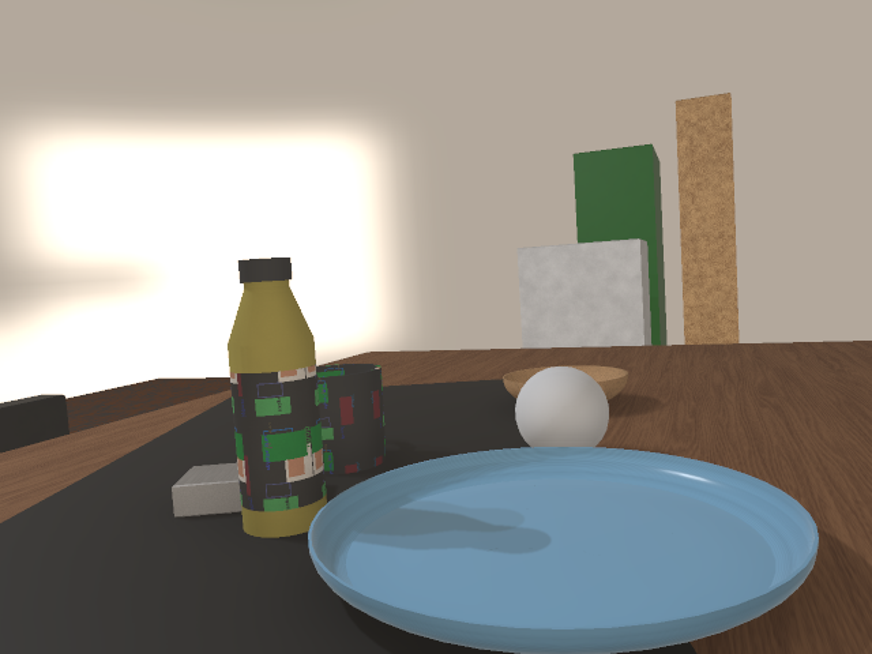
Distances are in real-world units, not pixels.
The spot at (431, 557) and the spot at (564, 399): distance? 7.2 in
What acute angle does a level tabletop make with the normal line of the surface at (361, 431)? 1°
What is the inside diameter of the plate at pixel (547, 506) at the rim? 9.1 in
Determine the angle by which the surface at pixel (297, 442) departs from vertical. 0°
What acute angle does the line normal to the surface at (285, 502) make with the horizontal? 0°
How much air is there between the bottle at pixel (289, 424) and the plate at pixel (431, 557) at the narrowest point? 0.8 in
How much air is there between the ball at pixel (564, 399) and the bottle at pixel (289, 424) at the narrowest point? 6.0 in
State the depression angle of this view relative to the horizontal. 4°
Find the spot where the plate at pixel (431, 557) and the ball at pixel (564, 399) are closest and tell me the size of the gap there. 0.8 in
